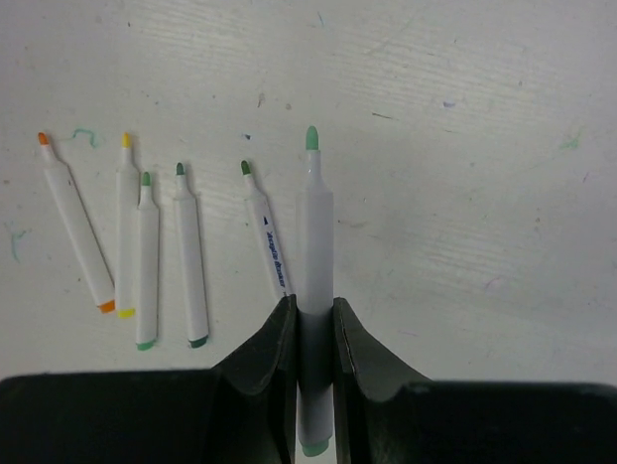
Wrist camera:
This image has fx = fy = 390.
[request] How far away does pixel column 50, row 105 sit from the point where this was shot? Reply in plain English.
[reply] I'd estimate 22.6 centimeters.
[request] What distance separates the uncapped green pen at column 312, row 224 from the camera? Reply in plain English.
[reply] Roughly 12.3 centimeters.
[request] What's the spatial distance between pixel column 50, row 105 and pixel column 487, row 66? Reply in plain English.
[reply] Around 23.7 centimeters, point to point.
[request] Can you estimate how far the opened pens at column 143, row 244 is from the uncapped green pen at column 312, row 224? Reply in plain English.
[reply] 15.2 centimeters or so.
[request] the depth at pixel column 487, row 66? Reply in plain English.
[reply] 18.3 centimeters.
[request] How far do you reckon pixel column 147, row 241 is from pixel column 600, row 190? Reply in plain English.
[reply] Best guess: 24.7 centimeters.
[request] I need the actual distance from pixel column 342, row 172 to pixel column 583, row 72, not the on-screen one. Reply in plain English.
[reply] My estimate is 12.1 centimeters.
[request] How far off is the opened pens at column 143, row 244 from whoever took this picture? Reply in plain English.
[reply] Somewhere near 23.6 centimeters.
